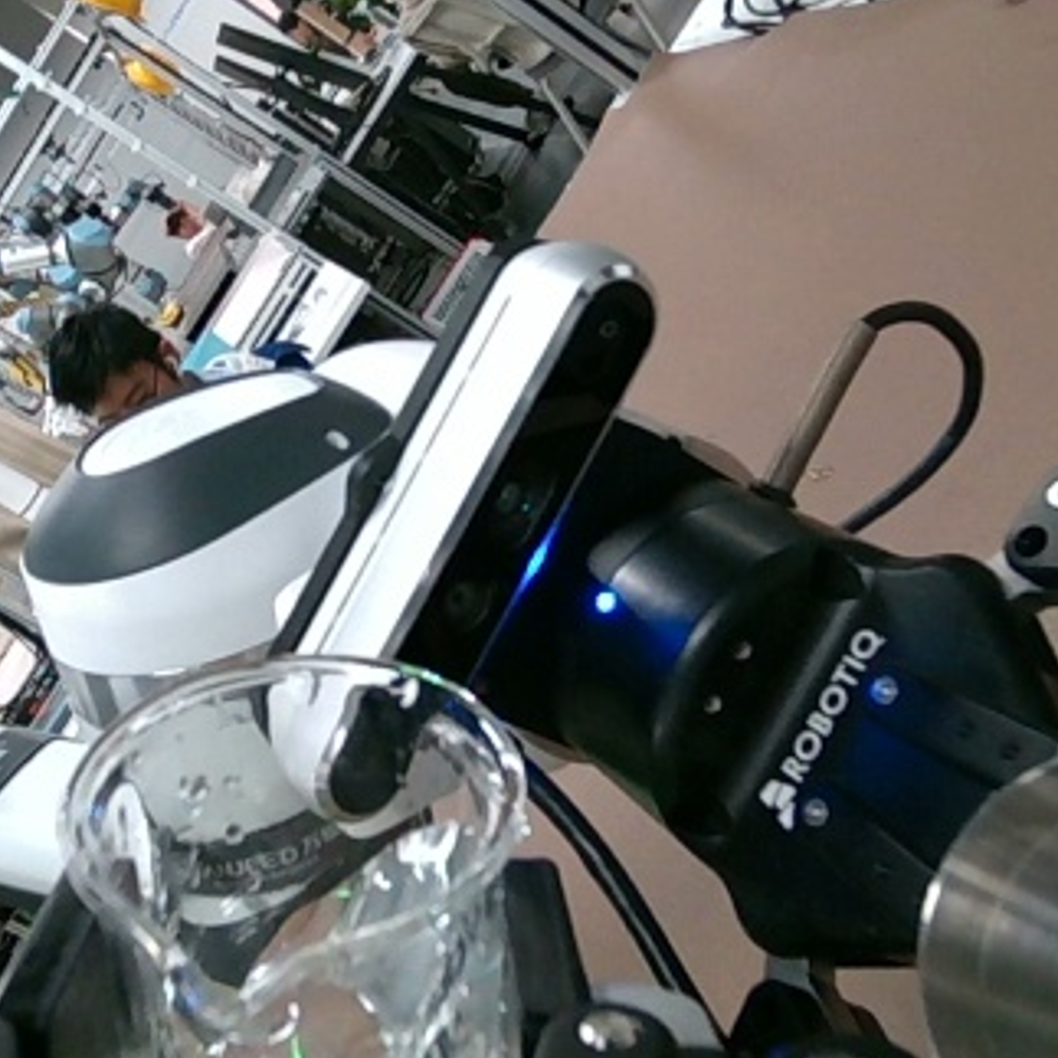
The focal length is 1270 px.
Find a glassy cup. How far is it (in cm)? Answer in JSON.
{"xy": [319, 990], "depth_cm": 14.2}
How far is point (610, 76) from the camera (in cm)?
140.4
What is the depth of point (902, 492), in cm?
35.6
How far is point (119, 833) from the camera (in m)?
0.153
